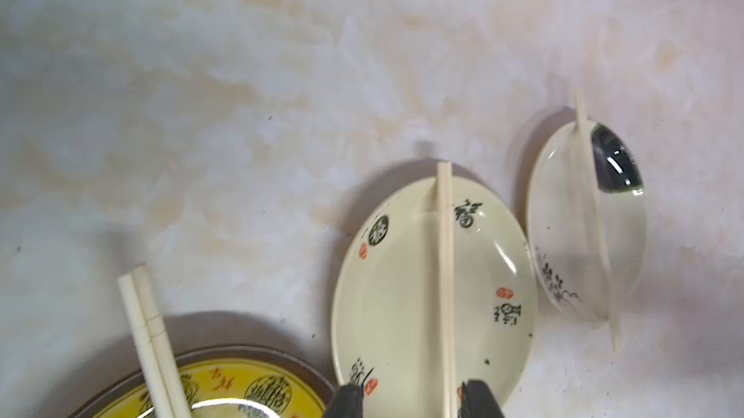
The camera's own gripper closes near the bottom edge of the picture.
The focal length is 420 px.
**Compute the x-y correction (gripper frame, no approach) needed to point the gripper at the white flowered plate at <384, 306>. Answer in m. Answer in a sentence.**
The sideways and vertical offset from the gripper's axis to the white flowered plate at <384, 306> is 0.013 m left and 0.088 m down.

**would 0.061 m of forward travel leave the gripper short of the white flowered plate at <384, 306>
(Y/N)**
Y

